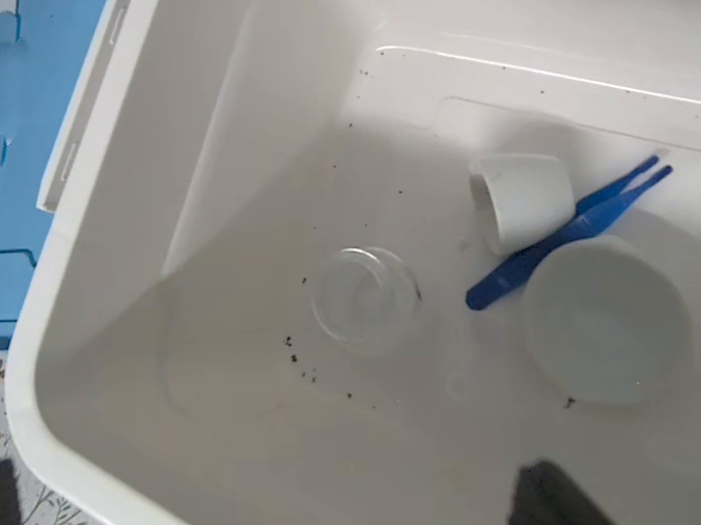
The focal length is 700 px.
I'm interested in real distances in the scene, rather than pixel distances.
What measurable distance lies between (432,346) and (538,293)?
57mm

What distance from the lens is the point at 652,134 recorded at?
34.7 cm

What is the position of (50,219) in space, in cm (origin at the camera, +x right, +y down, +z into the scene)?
(-19.6, -2.7, 43.9)

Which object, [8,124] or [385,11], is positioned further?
[8,124]

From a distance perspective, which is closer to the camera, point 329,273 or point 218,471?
point 218,471

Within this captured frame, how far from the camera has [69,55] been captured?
0.449 m

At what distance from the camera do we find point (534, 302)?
356 millimetres

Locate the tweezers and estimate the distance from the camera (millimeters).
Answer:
(567,235), 336 millimeters

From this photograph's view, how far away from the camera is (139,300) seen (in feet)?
0.895

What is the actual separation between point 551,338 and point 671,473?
0.066 metres

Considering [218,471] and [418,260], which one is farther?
[418,260]

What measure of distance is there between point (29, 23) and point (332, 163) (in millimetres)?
256

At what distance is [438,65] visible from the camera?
0.379 meters

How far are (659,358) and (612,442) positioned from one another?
40mm

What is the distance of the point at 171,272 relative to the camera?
0.287 m

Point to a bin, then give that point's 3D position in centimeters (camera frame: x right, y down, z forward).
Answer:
(127, 188), at (-8.2, -2.6, 24.9)

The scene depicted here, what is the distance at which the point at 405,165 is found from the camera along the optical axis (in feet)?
1.248

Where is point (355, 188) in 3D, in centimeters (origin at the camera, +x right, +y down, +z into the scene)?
(0.1, -4.0, 38.7)

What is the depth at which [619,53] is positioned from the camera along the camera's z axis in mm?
331
